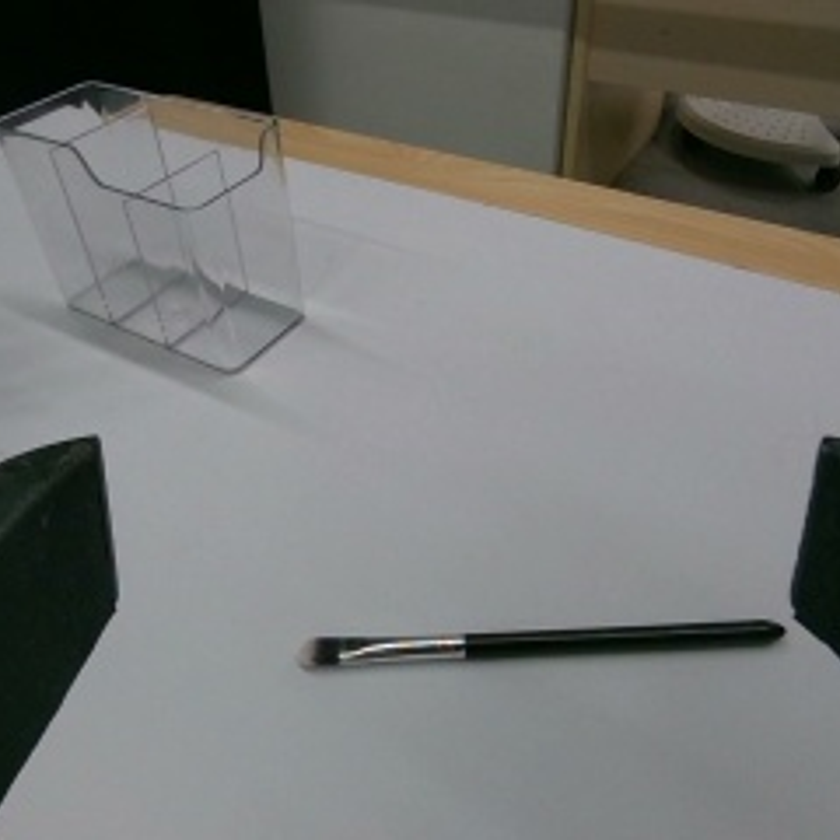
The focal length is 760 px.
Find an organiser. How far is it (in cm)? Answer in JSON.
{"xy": [166, 250], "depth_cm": 32.4}
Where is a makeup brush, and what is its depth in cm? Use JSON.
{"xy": [330, 652], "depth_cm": 24.5}
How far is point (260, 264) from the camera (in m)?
0.346
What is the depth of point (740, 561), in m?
0.265
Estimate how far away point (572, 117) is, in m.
1.464
